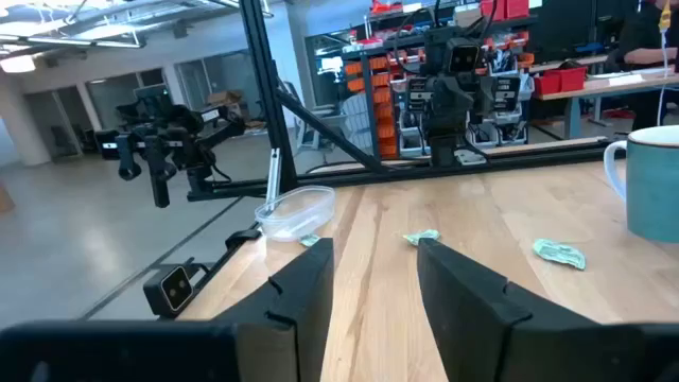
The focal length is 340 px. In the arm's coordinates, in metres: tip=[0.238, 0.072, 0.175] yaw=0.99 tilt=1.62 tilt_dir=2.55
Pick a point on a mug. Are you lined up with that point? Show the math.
Mug: pixel (649, 194)
Going straight down, the gripper lands: below the picture
Error right in the picture ≈ 0.320 m
Error up in the picture ≈ 0.270 m
Picture right, in the arm's axes = (cos(yaw), sin(yaw)) = (cos(0.99), sin(0.99)) = (0.549, 0.836)
Picture up, in the arm's axes = (-sin(yaw), cos(yaw)) = (-0.836, 0.549)
Move = error right * picture right + error up * picture up = 0.320 * (0.549, 0.836) + 0.270 * (-0.836, 0.549) = (-0.050, 0.416) m
Goal = tip + move = (0.238, 0.072) + (-0.050, 0.416) = (0.188, 0.488) m
Length of the move = sqrt((-0.050)^2 + 0.416^2) = 0.419 m
Lined up (within 0.02 m)? 0.419 >= 0.02, so no
